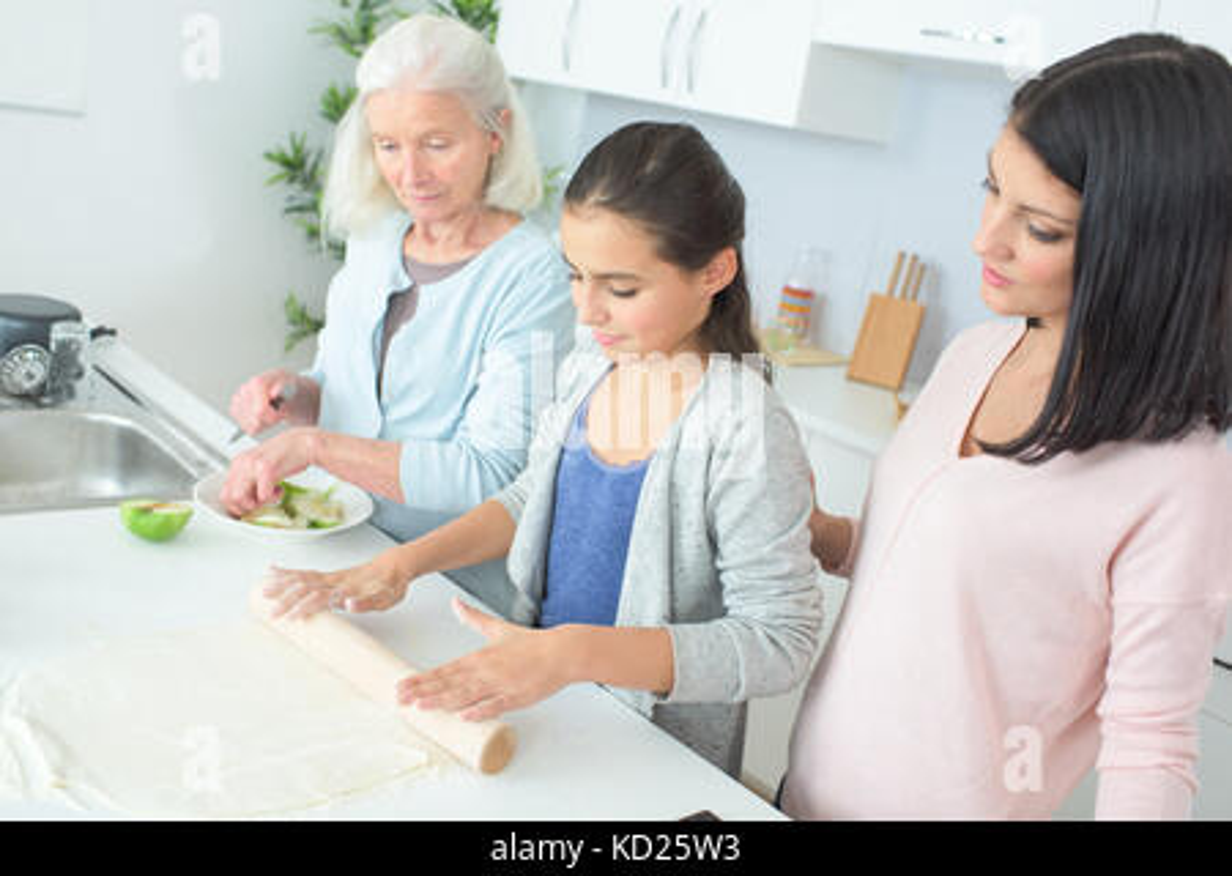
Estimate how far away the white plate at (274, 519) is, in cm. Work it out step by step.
Opposite edges: (196, 509), (373, 504)
True span ≈ 21.8 cm
Span in pixels = √((373 - 196)² + (509 - 504)²) = 177 px
Focal length ≈ 1170 px
Distance = focal length · true span / span in pixels = 1170 · 21.8 / 177 = 144.1 cm
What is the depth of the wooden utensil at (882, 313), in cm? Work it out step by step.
Opposite edges: (911, 252), (872, 386)
True span ≈ 33.5 cm
Span in pixels = √((911 - 872)² + (386 - 252)²) = 140 px
Distance = focal length · true span / span in pixels = 1170 · 33.5 / 140 = 280.0 cm
